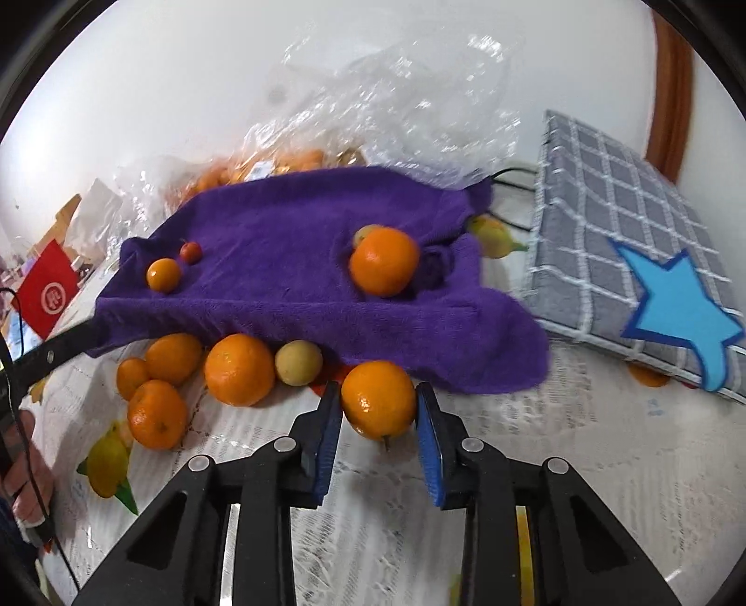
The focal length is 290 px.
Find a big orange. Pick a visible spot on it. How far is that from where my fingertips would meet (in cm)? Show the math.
Where the fingertips would meet: pixel (380, 396), depth ≈ 12.9 cm
Big orange: pixel (385, 261), depth ≈ 15.6 cm
Ahead = object depth − fingertip depth = 15.6 − 12.9 = 2.7 cm
Right of the fingertips ≈ 0.3 cm
Down from the fingertips ≈ -6.7 cm
Straight-line distance = √(ahead² + right² + down²) = √(2.7² + 0.3² + (-6.7)²) = 7.2 cm
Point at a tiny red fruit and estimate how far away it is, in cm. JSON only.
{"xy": [190, 252], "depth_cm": 23.3}
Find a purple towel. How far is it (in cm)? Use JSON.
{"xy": [280, 261], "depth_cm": 21.8}
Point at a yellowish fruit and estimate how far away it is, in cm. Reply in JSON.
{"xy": [299, 362], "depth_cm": 13.7}
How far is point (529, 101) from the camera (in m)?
0.293
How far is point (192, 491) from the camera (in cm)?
5.2
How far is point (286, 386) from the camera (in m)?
0.149
